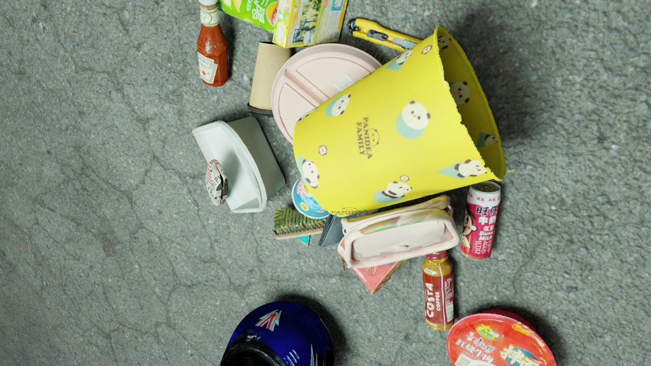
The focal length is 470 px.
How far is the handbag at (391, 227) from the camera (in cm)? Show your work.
Edges: (337, 249), (454, 221)
Real size across the line of sight ≈ 18.6 cm
Size in pixels = √((454 - 337)² + (249 - 221)²) = 120 px
Depth = focal length × real size / size in pixels = 470 × 18.6 / 120 = 72.8 cm
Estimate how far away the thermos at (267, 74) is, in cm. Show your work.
Edges: (274, 43), (260, 117)
Real size across the line of sight ≈ 14.4 cm
Size in pixels = √((274 - 260)² + (117 - 43)²) = 75 px
Depth = focal length × real size / size in pixels = 470 × 14.4 / 75 = 90.2 cm
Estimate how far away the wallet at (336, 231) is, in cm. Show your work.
Edges: (318, 245), (369, 212)
Real size across the line of sight ≈ 12.0 cm
Size in pixels = √((369 - 318)² + (245 - 212)²) = 61 px
Depth = focal length × real size / size in pixels = 470 × 12.0 / 61 = 92.5 cm
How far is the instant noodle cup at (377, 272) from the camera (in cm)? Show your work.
Edges: (339, 243), (400, 266)
Real size across the line of sight ≈ 12.6 cm
Size in pixels = √((400 - 339)² + (266 - 243)²) = 65 px
Depth = focal length × real size / size in pixels = 470 × 12.6 / 65 = 91.1 cm
